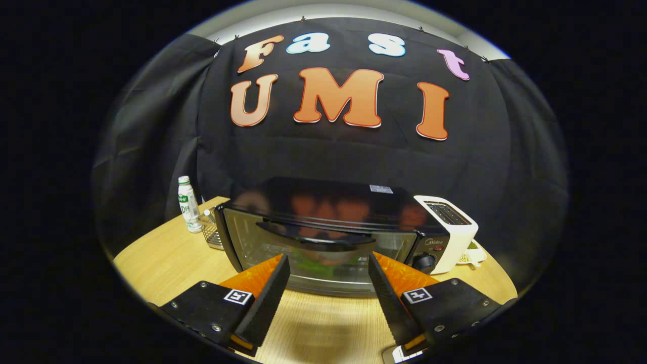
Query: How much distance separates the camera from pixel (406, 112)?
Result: 0.51 m or so.
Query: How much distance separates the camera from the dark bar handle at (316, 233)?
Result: 0.17 m or so.
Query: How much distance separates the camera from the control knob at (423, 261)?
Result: 0.16 m or so.
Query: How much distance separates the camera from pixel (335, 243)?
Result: 0.16 m or so.
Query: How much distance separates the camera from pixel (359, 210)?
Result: 0.22 m or so.
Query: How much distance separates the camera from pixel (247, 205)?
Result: 0.20 m or so.
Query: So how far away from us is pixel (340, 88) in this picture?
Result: Pixel (340, 88) sits about 0.51 m away.
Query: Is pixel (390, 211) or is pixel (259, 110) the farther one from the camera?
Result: That's pixel (259, 110).
